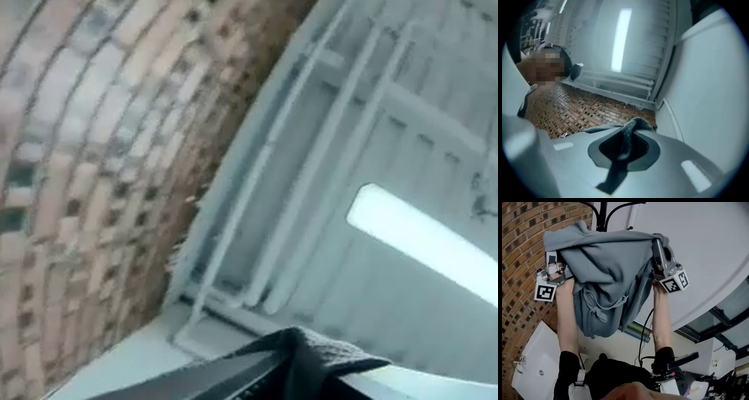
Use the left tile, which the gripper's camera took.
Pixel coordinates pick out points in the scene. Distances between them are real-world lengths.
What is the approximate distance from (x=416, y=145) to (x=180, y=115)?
4.919 feet

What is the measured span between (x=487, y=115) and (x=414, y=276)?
1.454m

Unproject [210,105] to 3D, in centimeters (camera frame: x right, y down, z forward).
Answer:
(-12.6, -29.9, 74.0)

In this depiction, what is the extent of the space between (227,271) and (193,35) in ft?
4.045

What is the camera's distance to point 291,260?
118.2cm

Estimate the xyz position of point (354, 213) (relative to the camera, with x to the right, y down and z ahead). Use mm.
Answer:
(451, 52, 939)

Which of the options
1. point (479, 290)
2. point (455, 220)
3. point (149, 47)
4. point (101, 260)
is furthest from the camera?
point (455, 220)

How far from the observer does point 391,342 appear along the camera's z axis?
47.94 inches

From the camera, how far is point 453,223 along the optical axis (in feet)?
4.098

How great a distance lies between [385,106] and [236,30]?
111.3 centimetres

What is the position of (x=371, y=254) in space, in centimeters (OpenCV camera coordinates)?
(76.7, 33.0, 131.2)

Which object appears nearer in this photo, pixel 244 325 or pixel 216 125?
pixel 216 125

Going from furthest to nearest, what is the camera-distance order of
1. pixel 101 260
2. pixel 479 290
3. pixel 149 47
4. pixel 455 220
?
pixel 455 220 > pixel 479 290 > pixel 101 260 > pixel 149 47

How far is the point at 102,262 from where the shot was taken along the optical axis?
1.961 ft

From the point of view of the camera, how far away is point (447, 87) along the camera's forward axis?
4.415 feet

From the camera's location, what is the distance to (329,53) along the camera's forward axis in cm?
129.0

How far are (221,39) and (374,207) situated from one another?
843 mm

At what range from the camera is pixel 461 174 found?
4.199 feet

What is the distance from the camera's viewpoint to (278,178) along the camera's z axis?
1.445 m

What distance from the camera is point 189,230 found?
1128 mm

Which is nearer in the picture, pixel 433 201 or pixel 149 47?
pixel 149 47

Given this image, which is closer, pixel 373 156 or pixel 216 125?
pixel 216 125

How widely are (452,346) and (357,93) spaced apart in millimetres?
1917
